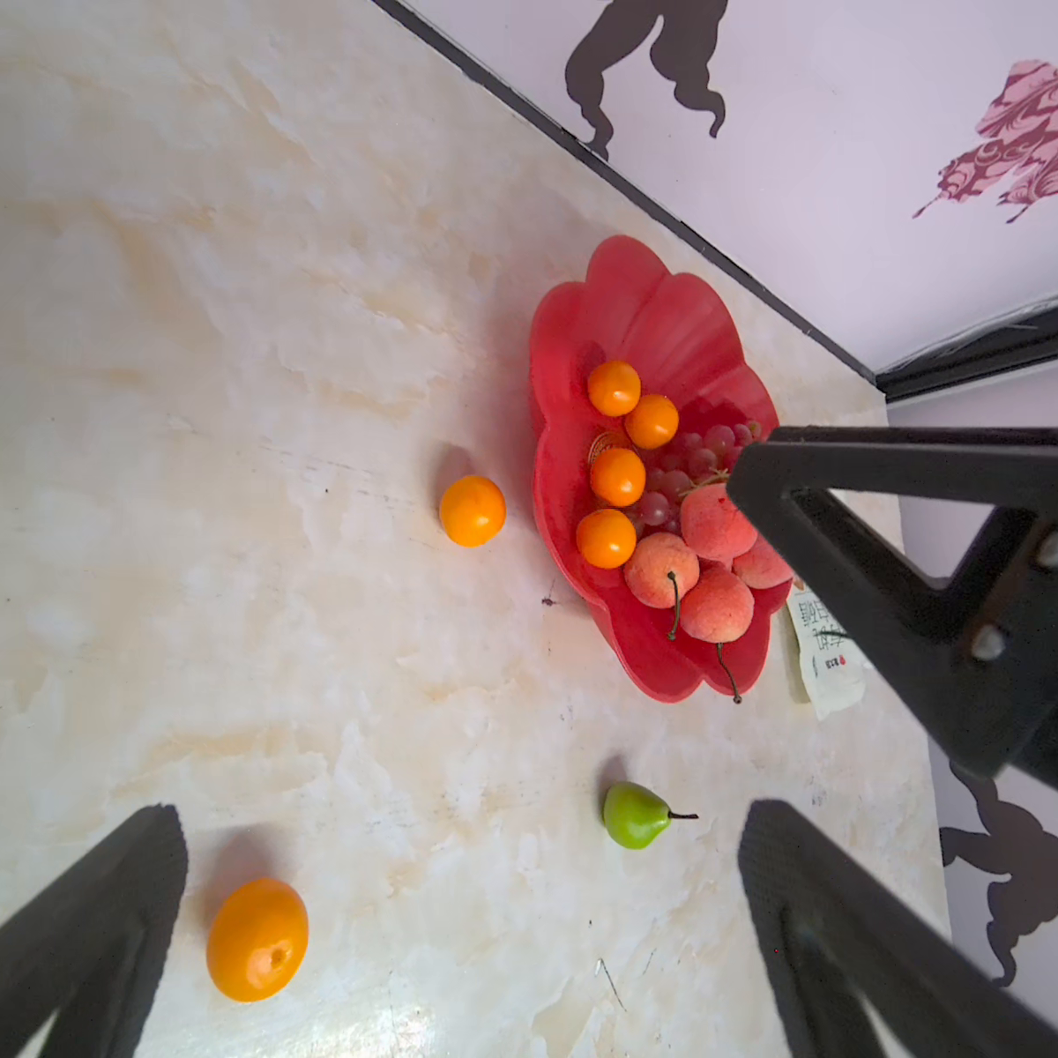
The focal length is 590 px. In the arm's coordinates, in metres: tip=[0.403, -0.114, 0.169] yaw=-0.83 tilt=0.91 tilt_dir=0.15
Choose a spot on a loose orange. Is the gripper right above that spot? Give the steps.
Loose orange: at (473, 509)
Spot straight below the gripper: (201, 747)
Error right in the image ≈ 0.105 m
Error up in the image ≈ 0.094 m
Image right, in the arm's axes = (cos(yaw), sin(yaw)) = (cos(-0.83), sin(-0.83)) = (0.675, -0.738)
Image up, in the arm's axes = (-sin(yaw), cos(yaw)) = (0.738, 0.675)
Move = error right × image right + error up × image up = 0.105 × (0.675, -0.738) + 0.094 × (0.738, 0.675) = (0.140, -0.014) m
Target = tip + move = (0.403, -0.114) + (0.140, -0.014) = (0.543, -0.128) m
Distance to move = √(0.140² + (-0.014)²) = 0.141 m
Lined up (within 0.02 m)? 0.141 ≥ 0.02, so no
